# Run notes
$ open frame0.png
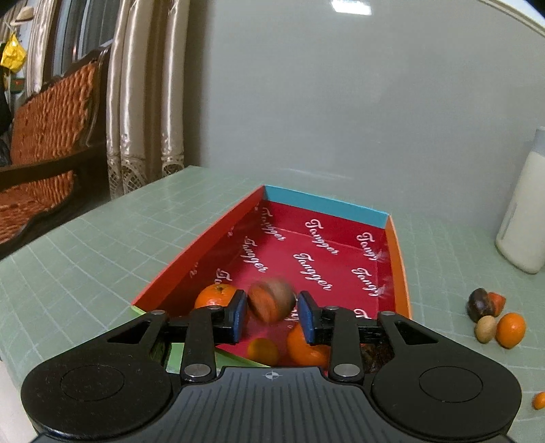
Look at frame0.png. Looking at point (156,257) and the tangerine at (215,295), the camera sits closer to the tangerine at (215,295).
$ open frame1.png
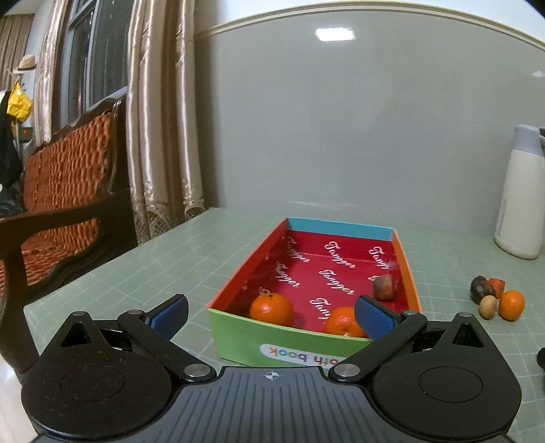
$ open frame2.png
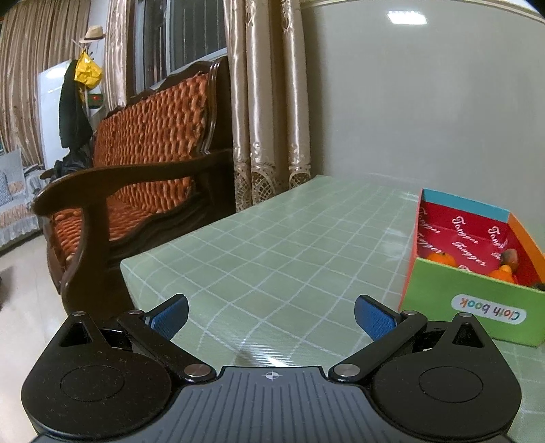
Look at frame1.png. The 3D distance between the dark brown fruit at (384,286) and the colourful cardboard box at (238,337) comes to 17.4 cm.
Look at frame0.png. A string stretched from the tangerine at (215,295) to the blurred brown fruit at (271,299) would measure 5.3 cm.
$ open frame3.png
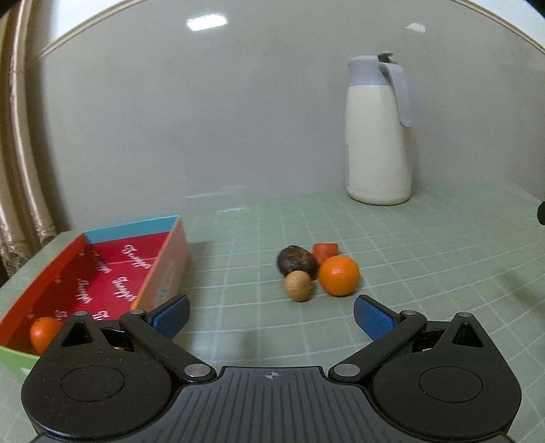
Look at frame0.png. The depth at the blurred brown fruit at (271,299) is 14.2 cm.
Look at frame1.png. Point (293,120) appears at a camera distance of 57.3 cm.
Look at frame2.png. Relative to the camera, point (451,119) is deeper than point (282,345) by 26.2 cm.
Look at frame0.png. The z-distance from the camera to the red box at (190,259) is 19.2 cm.
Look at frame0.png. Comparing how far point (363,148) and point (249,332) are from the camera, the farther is point (363,148).
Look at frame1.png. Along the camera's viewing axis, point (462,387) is 4.2 cm out.
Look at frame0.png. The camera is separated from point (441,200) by 44.1 cm.
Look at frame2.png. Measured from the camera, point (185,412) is 4.4 cm away.
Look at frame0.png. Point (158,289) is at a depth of 15.4 cm.
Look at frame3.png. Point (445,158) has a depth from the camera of 49.8 cm.
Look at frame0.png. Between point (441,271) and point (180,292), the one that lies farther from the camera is point (441,271).
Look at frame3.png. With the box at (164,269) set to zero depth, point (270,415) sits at -18.0 cm.
